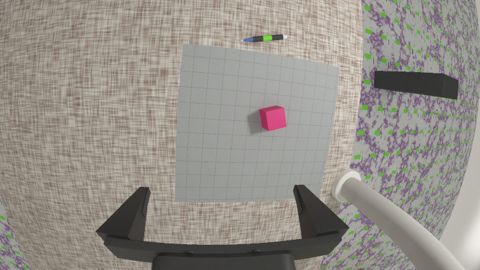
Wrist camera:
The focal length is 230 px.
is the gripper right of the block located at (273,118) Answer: no
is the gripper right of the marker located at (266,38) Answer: no
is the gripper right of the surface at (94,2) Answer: yes
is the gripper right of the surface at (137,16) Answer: yes
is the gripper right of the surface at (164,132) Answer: yes
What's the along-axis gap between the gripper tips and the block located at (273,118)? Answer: 0.246 m
